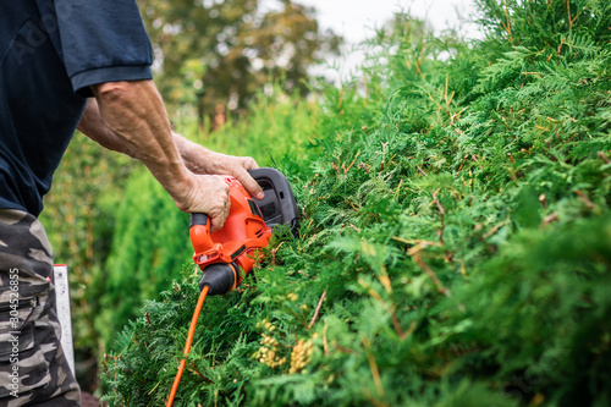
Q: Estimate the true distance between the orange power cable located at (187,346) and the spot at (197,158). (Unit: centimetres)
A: 39
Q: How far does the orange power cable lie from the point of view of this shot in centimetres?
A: 88
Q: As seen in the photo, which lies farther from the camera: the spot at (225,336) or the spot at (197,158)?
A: spot at (197,158)
